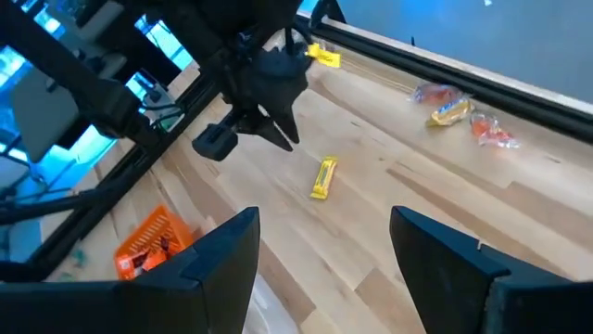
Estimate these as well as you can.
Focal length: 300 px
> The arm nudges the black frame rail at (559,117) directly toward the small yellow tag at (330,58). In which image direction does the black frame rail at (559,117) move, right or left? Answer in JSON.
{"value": "left"}
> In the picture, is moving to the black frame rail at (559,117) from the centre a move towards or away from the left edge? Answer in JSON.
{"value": "away from"}
